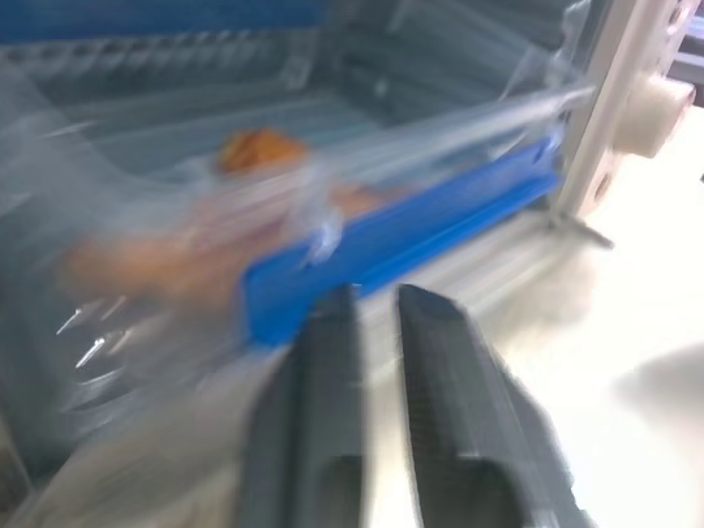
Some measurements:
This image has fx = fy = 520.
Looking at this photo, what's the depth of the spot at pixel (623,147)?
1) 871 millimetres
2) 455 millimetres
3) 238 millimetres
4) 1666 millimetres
3
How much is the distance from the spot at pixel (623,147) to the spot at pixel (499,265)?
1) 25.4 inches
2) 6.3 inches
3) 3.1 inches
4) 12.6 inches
3
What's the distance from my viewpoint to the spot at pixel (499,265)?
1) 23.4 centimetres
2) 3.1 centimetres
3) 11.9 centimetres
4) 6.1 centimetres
1
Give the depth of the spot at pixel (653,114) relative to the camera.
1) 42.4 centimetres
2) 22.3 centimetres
2
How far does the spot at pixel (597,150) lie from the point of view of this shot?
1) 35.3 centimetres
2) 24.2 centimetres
2
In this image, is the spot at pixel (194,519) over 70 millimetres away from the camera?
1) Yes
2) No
1
